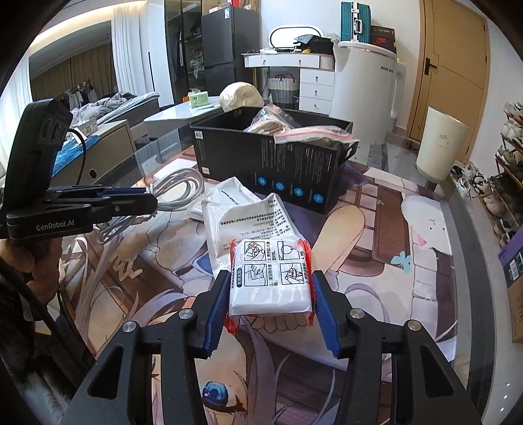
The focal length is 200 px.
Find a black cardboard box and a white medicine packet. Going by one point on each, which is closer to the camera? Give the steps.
Black cardboard box: at (302, 173), depth ≈ 18.3 cm
White medicine packet: at (269, 279), depth ≈ 10.4 cm
Depths: 10.4 < 18.3
Answer: white medicine packet
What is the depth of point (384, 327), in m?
0.068
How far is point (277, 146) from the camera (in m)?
0.176
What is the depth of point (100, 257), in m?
0.160
